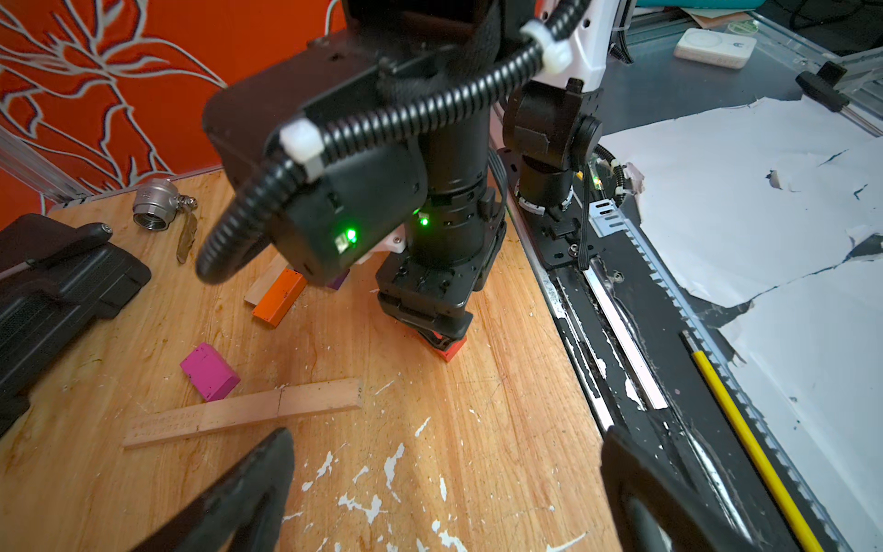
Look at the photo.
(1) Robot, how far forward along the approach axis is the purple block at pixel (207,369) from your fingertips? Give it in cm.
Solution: Approx. 17.7 centimetres
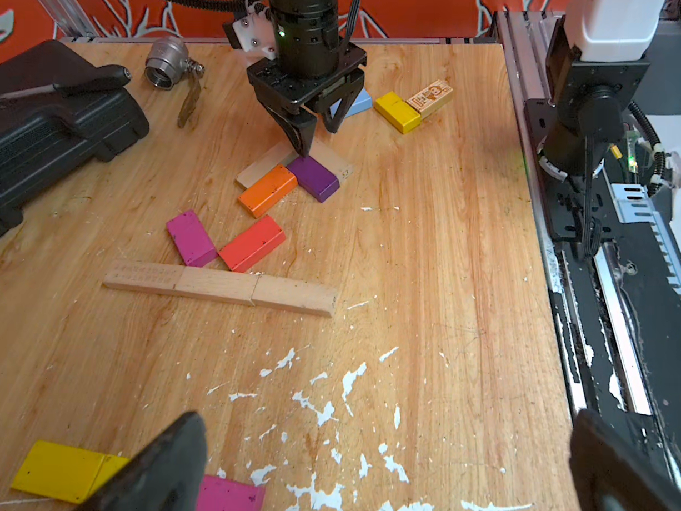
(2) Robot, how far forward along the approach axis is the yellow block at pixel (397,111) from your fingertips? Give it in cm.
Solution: Approx. 41.8 centimetres
